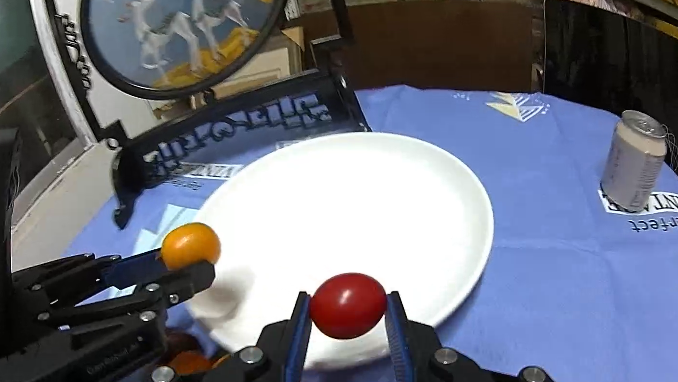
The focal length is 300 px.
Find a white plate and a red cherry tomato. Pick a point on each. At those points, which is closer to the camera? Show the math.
White plate: pixel (388, 207), depth ≈ 26.5 cm
Red cherry tomato: pixel (348, 303), depth ≈ 10.9 cm
Comparison: 10.9 < 26.5
Closer: red cherry tomato
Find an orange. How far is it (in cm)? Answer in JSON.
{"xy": [189, 244], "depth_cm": 16.3}
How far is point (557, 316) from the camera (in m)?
0.162
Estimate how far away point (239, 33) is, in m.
0.299
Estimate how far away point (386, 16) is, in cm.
84.2
